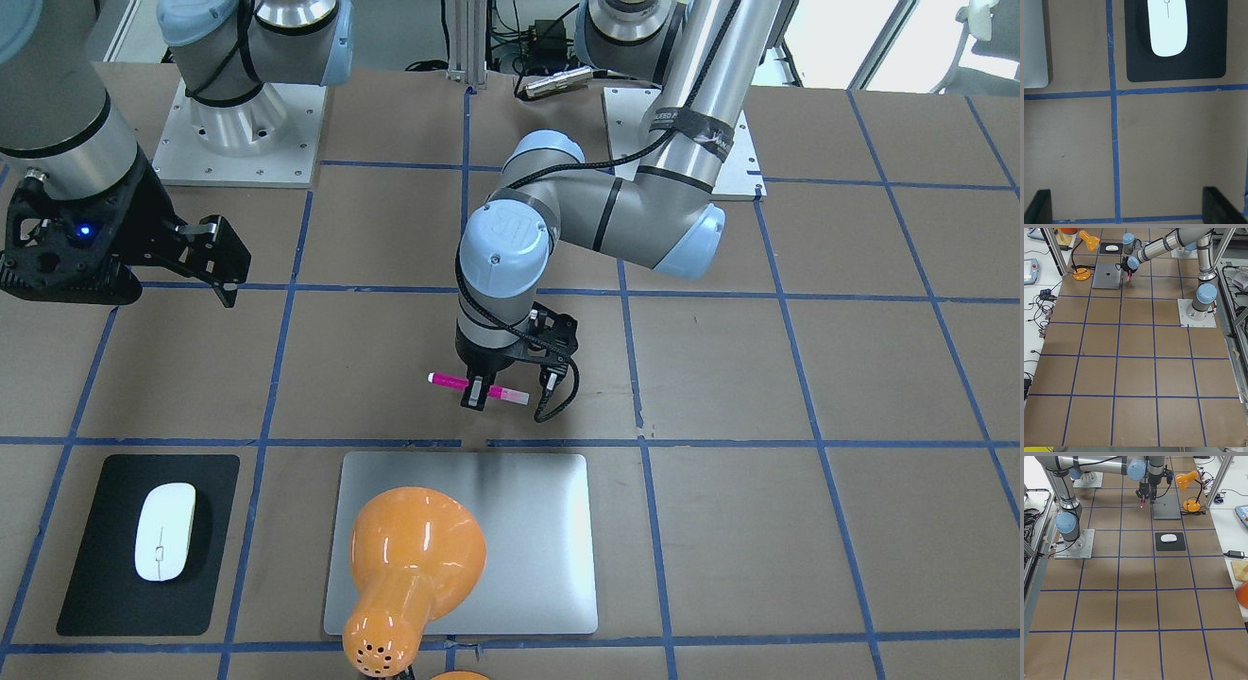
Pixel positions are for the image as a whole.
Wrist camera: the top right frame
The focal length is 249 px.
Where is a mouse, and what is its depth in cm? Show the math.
Pixel: (1167, 19)
Opposite edges: (1148, 20), (1186, 17)
Size in pixels = sqrt((1186 - 1148)^2 + (20 - 17)^2) = 38 px
True size ≈ 5.8 cm
Distance = focal length * true size / size in pixels = 249 * 5.8 / 38 = 38.0 cm
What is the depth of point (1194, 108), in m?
0.427
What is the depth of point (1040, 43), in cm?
40.1
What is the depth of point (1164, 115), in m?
0.429
